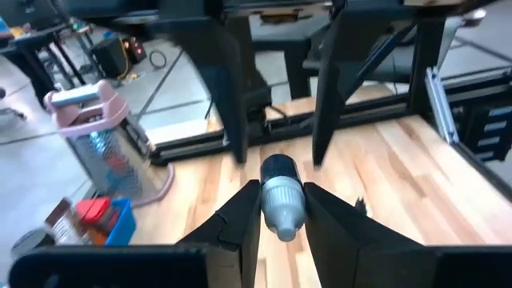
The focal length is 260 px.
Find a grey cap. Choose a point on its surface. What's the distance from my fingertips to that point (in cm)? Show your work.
Where the fingertips would meet: pixel (282, 191), depth ≈ 11.0 cm
Grey cap: pixel (282, 210), depth ≈ 8.9 cm
Forward = object depth - fingertip depth = 8.9 - 11.0 = -2.1 cm
Right of the fingertips ≈ -0.2 cm
Down from the fingertips ≈ 0.3 cm
Distance = √(forward² + right² + down²) = √((-2.1)² + (-0.2)² + 0.3²) = 2.1 cm
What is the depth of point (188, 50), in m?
0.118
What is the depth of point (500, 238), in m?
0.334
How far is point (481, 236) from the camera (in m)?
0.341
